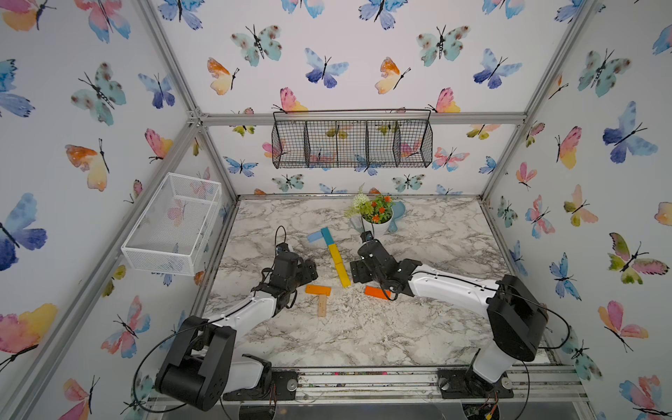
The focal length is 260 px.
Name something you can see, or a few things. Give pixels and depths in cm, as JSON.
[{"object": "teal block", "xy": [325, 231], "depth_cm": 111.1}, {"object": "artificial green orange plant", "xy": [377, 210], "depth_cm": 98.3}, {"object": "white mesh basket", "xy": [179, 218], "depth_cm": 89.3}, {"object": "natural wood block", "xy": [322, 298], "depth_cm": 91.6}]
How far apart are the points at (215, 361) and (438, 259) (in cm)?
83.6
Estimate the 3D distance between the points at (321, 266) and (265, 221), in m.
0.34
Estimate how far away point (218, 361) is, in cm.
50.2
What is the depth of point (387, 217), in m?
1.04
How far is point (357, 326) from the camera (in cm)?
86.4
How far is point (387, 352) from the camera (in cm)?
81.6
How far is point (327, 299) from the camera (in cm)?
92.0
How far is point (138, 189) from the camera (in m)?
0.73
